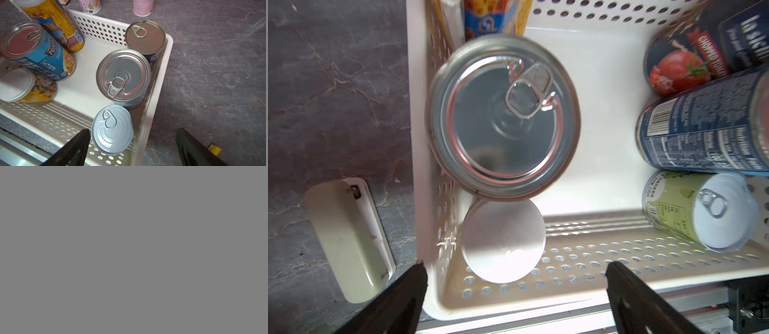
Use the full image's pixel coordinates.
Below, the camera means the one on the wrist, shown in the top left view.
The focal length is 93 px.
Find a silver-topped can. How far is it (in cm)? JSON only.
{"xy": [123, 74], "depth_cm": 14.9}
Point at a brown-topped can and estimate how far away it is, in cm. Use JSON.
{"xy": [145, 36], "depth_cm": 17.2}
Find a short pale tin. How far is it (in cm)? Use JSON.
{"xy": [112, 129], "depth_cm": 16.3}
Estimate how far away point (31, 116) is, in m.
0.179
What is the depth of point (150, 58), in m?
0.173
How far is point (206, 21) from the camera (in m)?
0.321
